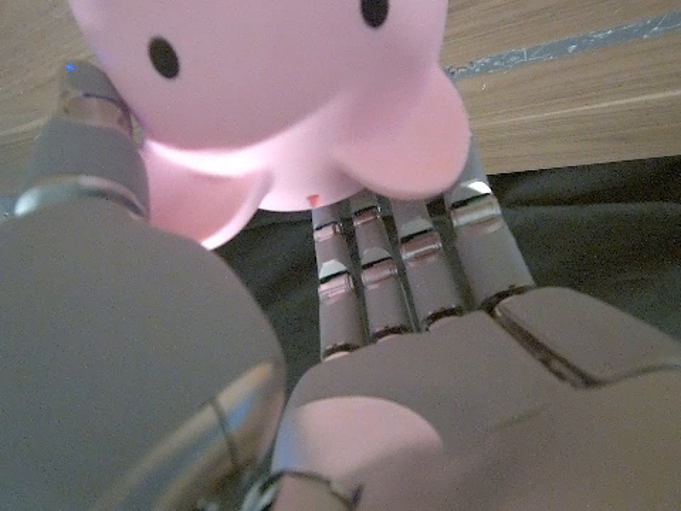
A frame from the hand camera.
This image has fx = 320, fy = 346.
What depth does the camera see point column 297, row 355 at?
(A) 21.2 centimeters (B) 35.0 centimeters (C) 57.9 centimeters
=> (C)
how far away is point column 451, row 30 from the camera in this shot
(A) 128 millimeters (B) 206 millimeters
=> (B)
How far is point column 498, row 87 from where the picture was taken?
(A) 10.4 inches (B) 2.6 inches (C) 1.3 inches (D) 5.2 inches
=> (A)
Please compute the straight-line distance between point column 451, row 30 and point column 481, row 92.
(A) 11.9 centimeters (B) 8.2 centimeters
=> (B)
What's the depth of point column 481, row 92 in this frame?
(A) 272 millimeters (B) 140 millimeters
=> (A)
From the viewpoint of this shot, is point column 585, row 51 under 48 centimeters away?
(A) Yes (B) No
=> (A)
